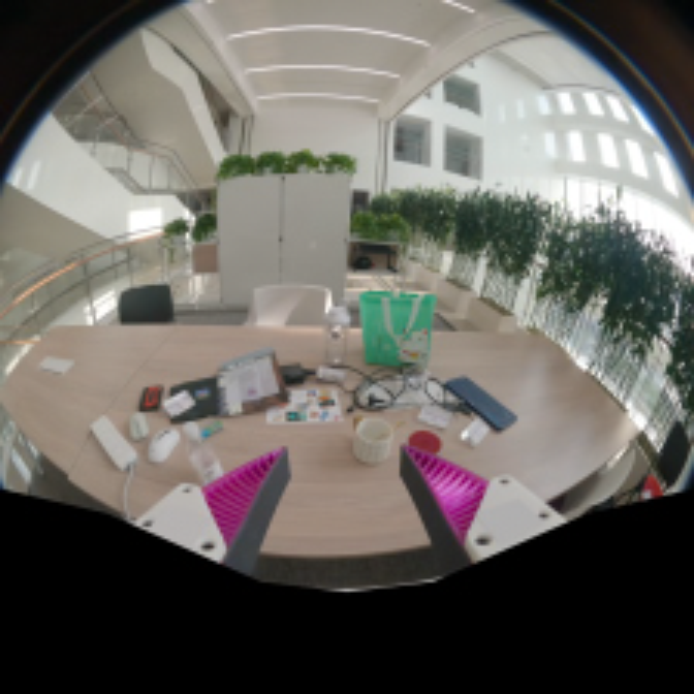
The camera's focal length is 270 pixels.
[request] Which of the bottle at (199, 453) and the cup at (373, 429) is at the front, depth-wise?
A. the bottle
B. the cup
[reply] A. the bottle
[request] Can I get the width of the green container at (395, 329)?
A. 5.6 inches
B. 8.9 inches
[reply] B. 8.9 inches
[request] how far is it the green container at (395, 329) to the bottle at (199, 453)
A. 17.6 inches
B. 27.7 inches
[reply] B. 27.7 inches
